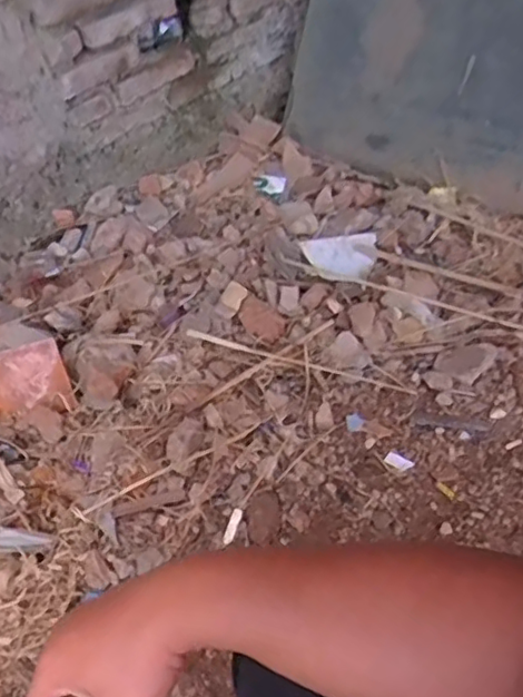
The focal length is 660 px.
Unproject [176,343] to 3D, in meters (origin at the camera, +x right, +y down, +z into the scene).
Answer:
(-0.155, -0.008, 1.199)

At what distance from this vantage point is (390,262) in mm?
1361

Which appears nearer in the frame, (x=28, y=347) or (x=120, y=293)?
(x=28, y=347)

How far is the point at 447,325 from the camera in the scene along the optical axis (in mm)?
1206

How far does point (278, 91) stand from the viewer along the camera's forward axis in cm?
174.1

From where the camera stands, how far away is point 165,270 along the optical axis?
1.356m

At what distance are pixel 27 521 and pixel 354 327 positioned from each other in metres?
0.654

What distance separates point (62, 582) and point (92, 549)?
0.060m

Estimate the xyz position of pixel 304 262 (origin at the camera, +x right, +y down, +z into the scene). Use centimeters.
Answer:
(8.6, -17.4, 136.4)

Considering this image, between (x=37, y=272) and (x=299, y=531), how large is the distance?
2.582 ft

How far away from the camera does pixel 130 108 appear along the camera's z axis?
58.92 inches

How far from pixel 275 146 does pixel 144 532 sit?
3.502ft

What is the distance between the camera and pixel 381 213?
147.7 cm

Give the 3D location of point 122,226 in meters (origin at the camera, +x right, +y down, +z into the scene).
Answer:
(-0.306, -0.267, 1.465)

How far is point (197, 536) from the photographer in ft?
3.164

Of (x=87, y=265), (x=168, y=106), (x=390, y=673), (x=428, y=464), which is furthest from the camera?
(x=168, y=106)

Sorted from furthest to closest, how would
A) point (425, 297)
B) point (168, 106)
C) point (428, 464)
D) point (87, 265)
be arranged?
point (168, 106) > point (87, 265) > point (425, 297) > point (428, 464)

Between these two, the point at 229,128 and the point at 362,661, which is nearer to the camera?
the point at 362,661

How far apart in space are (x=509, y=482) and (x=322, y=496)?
28.4 cm

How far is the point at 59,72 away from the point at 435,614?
51.26 inches

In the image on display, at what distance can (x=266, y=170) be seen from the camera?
1.614 m

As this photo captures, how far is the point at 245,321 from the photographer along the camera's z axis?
47.56 inches

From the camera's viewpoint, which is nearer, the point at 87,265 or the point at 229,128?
the point at 87,265
